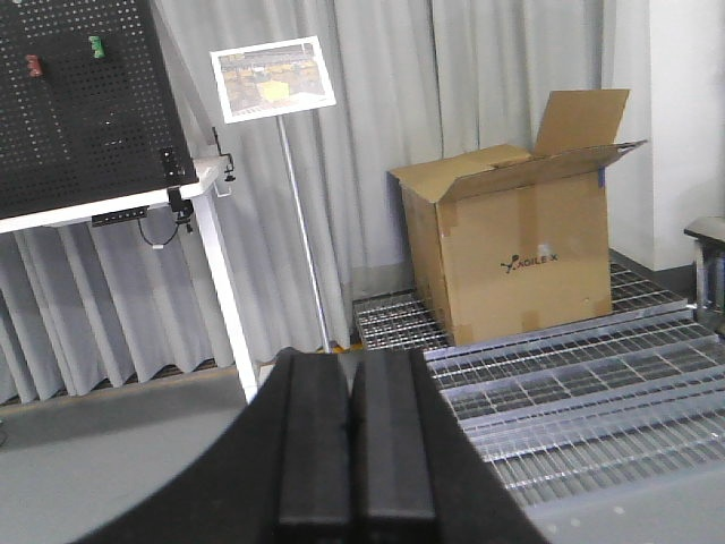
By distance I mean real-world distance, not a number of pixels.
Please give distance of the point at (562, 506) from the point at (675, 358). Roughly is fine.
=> 0.6 m
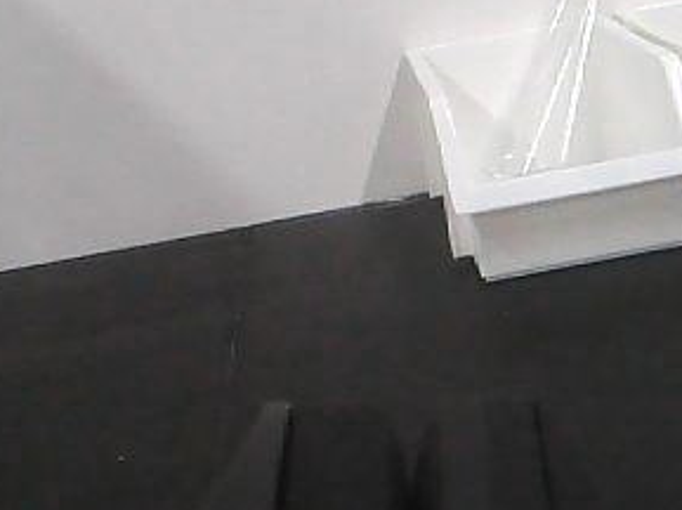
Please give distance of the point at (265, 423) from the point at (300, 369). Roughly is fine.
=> 0.5 m
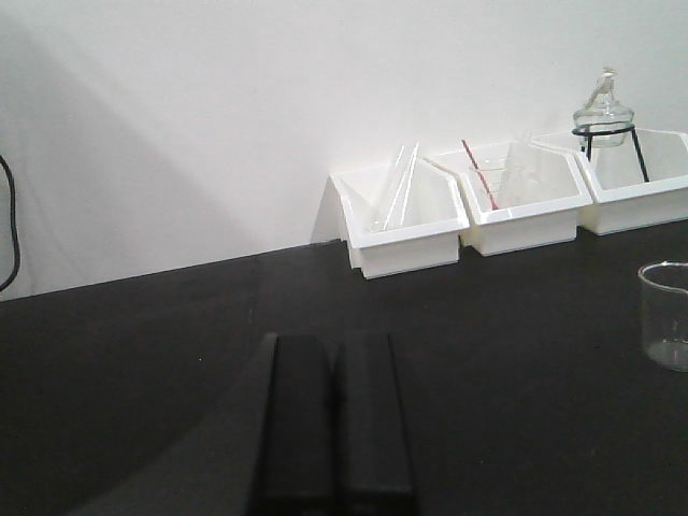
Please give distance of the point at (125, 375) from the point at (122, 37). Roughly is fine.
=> 0.5 m
